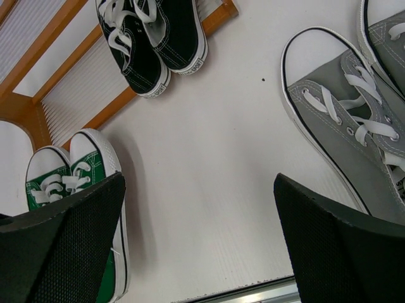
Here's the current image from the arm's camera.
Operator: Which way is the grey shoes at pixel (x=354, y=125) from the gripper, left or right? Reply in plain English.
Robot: The lateral correction needed for the grey shoes at pixel (x=354, y=125) is to the right.
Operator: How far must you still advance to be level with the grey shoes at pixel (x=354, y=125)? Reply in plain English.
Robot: The remaining forward travel before the fingers are even with the grey shoes at pixel (x=354, y=125) is 7.8 cm.
